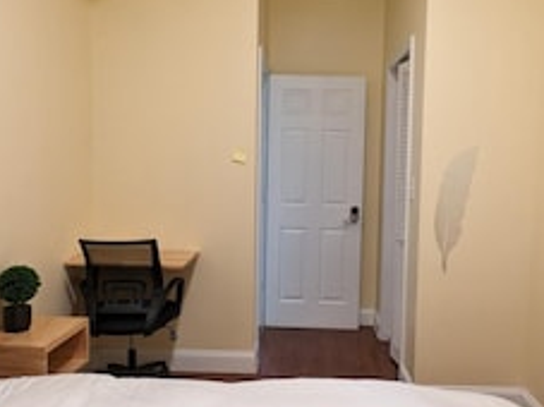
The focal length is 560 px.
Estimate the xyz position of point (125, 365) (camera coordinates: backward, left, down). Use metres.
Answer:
(-3.62, 0.94, 1.03)

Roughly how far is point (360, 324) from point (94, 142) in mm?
2672

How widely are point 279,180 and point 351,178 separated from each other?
0.60m

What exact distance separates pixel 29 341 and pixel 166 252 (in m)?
1.29

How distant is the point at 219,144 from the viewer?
11.7 ft

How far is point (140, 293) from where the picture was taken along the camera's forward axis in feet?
10.5

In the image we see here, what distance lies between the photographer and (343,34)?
15.2 ft

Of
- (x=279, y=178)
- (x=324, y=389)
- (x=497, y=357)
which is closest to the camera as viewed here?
(x=324, y=389)

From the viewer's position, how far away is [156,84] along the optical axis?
11.7 feet

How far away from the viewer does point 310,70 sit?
4.68 metres

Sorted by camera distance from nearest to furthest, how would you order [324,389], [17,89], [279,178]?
1. [324,389]
2. [17,89]
3. [279,178]

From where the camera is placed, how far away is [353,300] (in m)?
4.72

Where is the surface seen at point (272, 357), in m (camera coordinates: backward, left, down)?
(-4.05, 0.00, 1.11)

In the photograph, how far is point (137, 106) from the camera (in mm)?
3569

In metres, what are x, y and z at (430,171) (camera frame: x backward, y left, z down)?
(-3.06, -0.87, -0.18)

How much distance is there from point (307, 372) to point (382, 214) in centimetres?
153

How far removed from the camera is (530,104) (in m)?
3.02

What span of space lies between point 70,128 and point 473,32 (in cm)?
232

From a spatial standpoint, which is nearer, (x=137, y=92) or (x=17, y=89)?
(x=17, y=89)

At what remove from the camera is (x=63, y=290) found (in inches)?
127

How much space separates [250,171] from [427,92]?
3.94 ft

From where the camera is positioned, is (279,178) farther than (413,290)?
Yes

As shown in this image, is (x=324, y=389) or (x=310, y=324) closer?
(x=324, y=389)
